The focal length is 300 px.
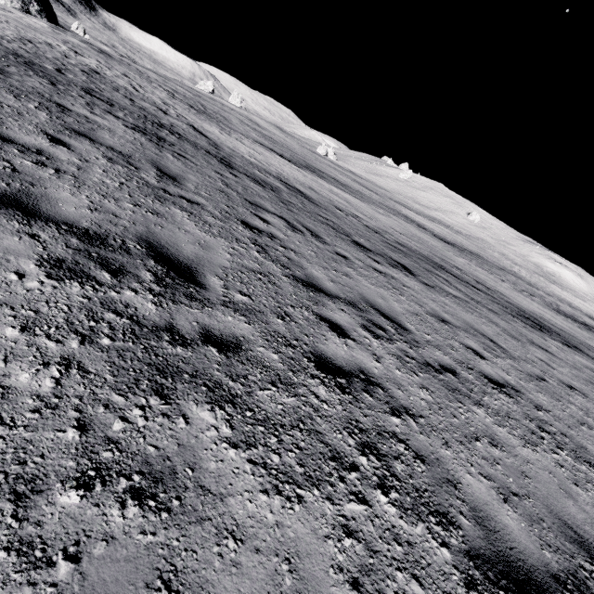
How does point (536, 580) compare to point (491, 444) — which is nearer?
point (536, 580)

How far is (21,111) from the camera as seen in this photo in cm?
562

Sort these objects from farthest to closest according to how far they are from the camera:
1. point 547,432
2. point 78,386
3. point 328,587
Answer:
1. point 547,432
2. point 78,386
3. point 328,587

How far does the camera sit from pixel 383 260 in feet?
33.8

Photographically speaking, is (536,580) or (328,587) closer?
(328,587)

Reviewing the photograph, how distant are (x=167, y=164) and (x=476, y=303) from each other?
11555mm

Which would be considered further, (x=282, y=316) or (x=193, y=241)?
(x=193, y=241)

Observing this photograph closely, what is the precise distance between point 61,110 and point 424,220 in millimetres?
51416

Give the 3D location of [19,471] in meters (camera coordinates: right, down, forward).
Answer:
(-1.35, 0.85, 1.45)

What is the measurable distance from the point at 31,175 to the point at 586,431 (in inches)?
400

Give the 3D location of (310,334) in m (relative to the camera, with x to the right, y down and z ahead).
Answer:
(0.18, 0.49, 3.91)

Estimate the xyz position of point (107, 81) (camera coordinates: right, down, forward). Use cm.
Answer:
(-952, -1082, 1490)

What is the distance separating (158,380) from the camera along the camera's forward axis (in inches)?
88.2

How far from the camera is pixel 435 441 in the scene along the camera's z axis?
3303 millimetres

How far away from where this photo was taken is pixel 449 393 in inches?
174

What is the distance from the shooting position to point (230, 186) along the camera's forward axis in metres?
8.80

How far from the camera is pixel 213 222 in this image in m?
5.61

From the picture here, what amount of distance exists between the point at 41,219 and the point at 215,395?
2.76 meters

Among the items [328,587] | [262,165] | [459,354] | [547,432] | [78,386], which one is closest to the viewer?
[328,587]

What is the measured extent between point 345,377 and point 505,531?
76.3 inches

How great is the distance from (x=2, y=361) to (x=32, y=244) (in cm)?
149

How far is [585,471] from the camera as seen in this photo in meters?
4.38

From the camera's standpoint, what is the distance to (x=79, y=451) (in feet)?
5.35
